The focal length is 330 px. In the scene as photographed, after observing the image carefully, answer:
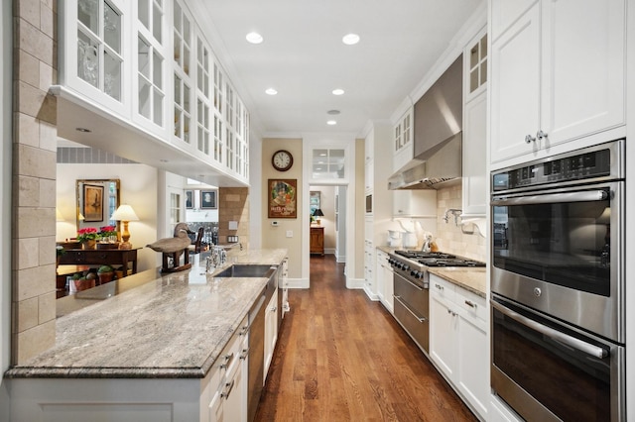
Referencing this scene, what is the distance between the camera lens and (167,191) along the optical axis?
519 centimetres

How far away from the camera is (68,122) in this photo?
1300mm

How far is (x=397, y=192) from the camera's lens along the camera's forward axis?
472 centimetres

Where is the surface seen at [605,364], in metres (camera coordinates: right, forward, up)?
(0.97, 1.10, -0.52)

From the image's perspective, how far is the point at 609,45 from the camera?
3.54 feet

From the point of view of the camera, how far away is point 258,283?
2137mm

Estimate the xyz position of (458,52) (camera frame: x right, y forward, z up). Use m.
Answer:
(1.21, 2.79, 1.36)

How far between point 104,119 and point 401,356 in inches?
114

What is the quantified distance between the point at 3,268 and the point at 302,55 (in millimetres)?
2771

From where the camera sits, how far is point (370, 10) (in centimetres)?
236

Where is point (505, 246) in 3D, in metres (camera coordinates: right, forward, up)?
(0.94, 1.64, -0.18)

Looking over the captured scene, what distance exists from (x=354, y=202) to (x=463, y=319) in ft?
12.2

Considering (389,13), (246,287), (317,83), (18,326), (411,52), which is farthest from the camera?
(317,83)

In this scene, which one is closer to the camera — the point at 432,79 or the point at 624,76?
the point at 624,76

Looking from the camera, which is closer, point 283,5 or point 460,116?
point 283,5

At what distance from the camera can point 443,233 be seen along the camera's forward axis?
395cm

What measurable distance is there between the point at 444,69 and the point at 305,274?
394 cm

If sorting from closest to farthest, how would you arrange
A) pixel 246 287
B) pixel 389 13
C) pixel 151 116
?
pixel 151 116 < pixel 246 287 < pixel 389 13

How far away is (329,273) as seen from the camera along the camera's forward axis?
284 inches

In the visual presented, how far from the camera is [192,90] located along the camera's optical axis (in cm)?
214

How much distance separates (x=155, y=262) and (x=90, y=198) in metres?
1.43

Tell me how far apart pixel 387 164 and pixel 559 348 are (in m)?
3.88

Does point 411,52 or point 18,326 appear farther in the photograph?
point 411,52
